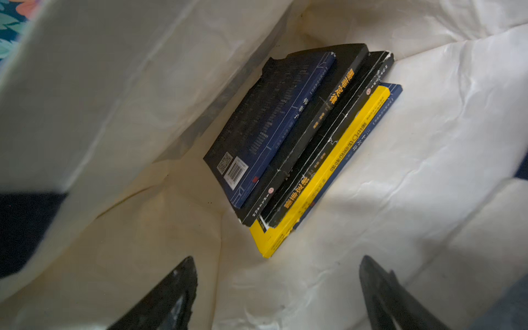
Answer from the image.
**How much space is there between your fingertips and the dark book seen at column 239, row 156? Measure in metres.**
Around 0.143 m to the dark book seen at column 239, row 156.

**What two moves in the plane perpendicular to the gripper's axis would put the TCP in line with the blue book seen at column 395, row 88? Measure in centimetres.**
In the tool frame, pointing the fingers straight at the blue book seen at column 395, row 88 calls for a shift of 11.5 cm to the right and 6.7 cm up.

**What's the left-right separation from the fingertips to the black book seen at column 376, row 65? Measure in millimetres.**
98 mm to the right.

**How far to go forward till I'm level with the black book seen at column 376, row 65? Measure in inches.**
Roughly 5.4 in.

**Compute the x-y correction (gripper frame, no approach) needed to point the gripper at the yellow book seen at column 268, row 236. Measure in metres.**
To center the yellow book seen at column 268, row 236 on the tool axis, the gripper moves 0.005 m to the left and 0.063 m down.

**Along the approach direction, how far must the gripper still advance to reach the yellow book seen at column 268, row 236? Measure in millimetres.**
76 mm ahead.

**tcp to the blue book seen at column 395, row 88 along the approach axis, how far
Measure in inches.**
The blue book seen at column 395, row 88: 4.9 in.

